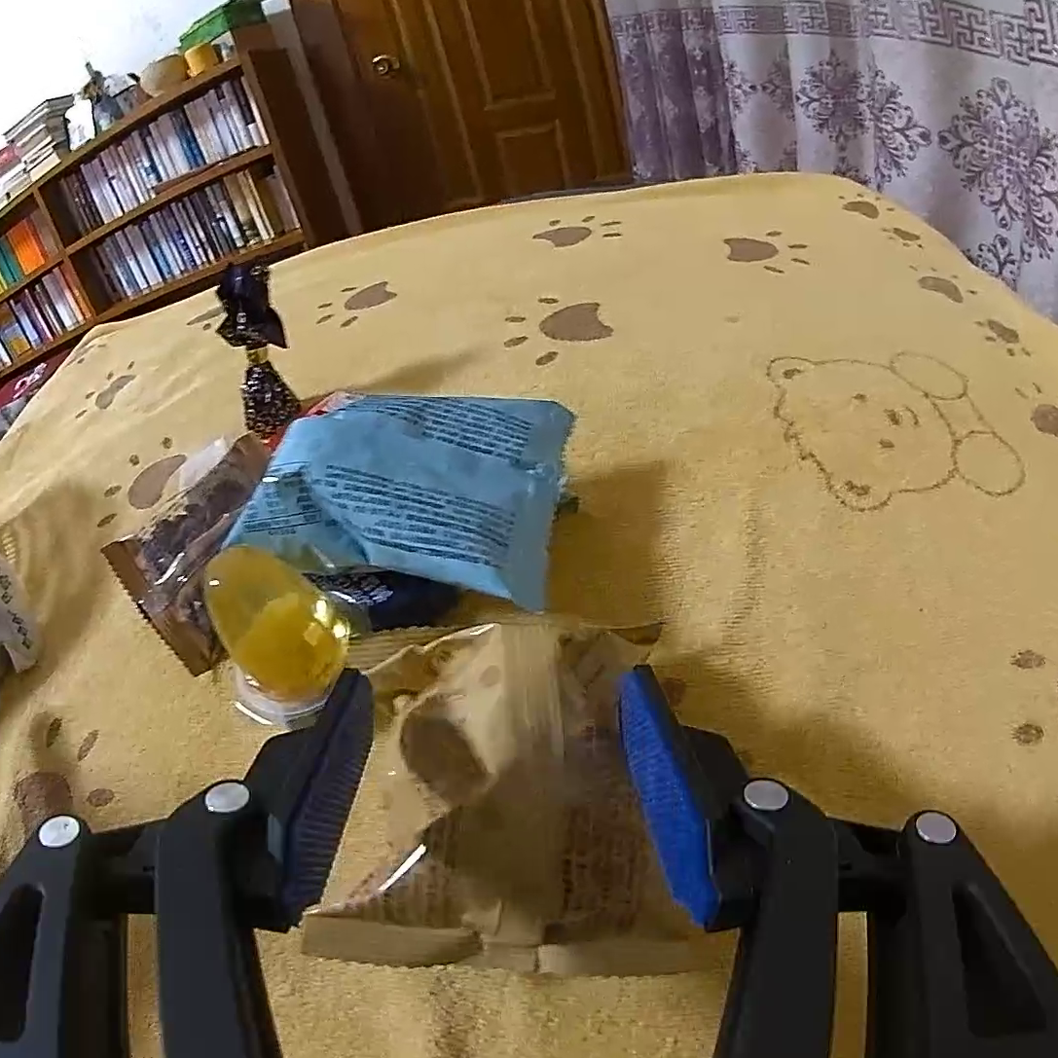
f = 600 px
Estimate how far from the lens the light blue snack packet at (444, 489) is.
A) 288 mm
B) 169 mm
B) 169 mm
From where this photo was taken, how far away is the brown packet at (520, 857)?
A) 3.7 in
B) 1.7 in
A) 3.7 in
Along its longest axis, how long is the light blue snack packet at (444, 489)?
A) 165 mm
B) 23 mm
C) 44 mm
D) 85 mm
D) 85 mm
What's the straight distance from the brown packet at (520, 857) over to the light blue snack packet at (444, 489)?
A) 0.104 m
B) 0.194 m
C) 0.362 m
A) 0.104 m
